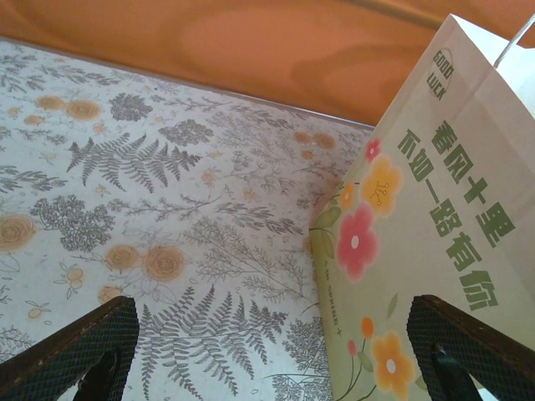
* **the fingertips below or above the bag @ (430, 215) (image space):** below
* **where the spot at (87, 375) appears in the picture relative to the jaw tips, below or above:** below
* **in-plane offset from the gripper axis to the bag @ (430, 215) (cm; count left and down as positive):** [-10.4, 3.2]
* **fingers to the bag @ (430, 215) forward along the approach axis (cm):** 11.8
